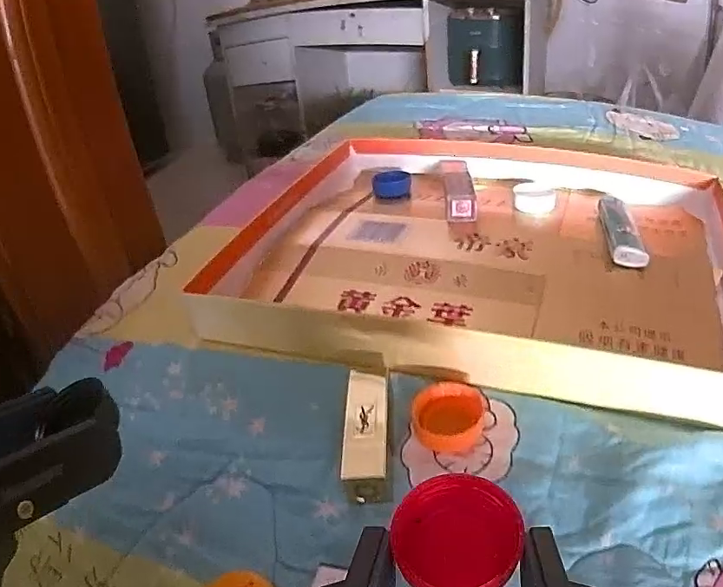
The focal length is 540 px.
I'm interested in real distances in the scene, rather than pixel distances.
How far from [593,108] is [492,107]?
4.75 inches

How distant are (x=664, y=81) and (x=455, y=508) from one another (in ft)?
6.852

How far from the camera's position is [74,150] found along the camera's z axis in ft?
1.067

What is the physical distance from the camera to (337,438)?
0.748 ft

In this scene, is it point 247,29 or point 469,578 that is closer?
point 469,578

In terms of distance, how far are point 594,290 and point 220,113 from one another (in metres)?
2.387

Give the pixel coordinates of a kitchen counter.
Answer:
[377, 10]

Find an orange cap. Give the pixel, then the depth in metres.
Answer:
(448, 418), 0.217 metres

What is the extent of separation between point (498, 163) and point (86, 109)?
31.0 centimetres

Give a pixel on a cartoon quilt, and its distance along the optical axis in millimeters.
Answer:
[689, 505], 166 millimeters

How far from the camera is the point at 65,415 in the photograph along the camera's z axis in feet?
0.518

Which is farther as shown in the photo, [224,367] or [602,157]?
[602,157]

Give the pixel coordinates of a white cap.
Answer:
[535,197]

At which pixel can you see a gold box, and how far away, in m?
(365, 435), 0.207 m

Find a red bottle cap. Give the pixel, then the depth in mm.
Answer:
(456,537), 108 mm

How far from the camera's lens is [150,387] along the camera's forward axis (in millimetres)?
279

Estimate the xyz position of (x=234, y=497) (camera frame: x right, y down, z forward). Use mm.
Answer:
(-56, 83, 212)

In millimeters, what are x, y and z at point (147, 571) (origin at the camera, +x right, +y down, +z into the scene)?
(-93, 107, 187)

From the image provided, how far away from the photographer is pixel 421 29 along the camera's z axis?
161.2 centimetres

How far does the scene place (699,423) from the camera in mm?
195

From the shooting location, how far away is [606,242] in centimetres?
31.8

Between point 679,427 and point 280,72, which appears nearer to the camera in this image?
point 679,427

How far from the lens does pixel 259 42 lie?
6.117 feet
